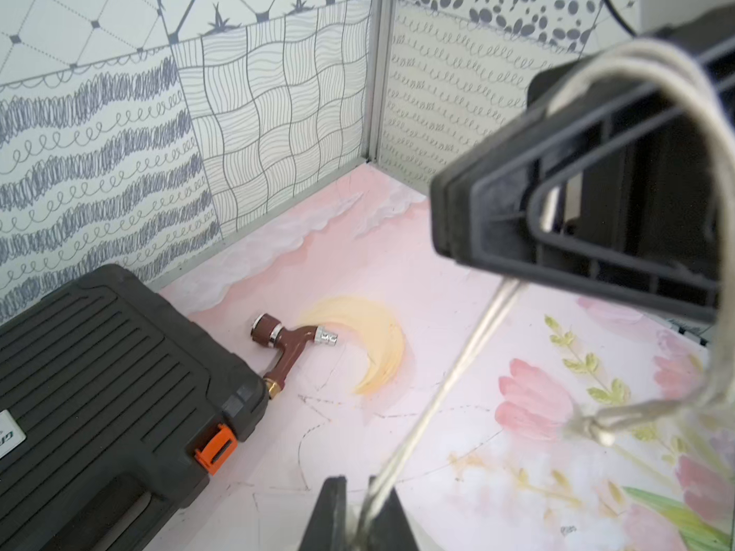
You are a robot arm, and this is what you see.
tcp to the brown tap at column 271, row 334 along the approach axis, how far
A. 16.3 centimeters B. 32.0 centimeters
B
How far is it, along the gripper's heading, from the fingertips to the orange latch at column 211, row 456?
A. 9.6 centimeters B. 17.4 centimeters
B
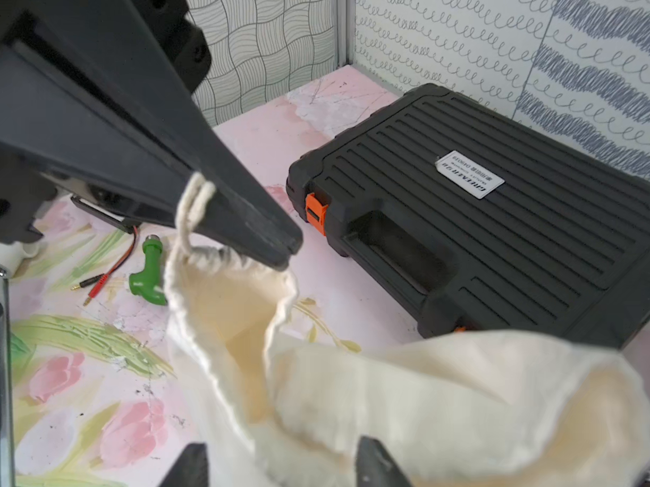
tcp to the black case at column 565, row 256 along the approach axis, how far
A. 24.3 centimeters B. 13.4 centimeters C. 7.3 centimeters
A
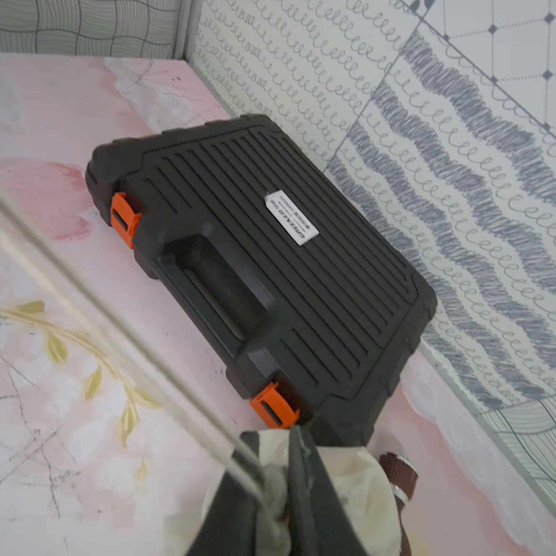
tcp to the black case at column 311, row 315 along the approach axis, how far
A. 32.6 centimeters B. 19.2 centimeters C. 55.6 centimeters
B
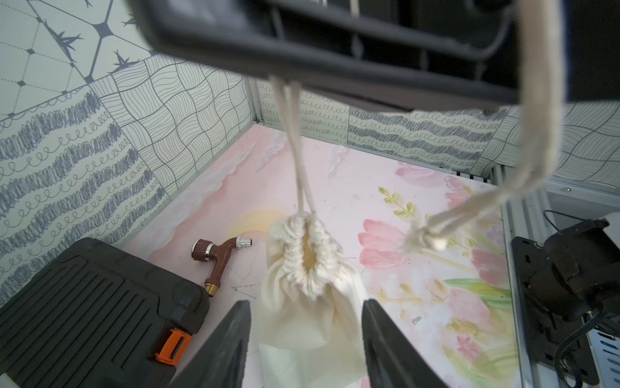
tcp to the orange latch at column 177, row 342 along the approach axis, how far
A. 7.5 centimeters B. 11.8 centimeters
B
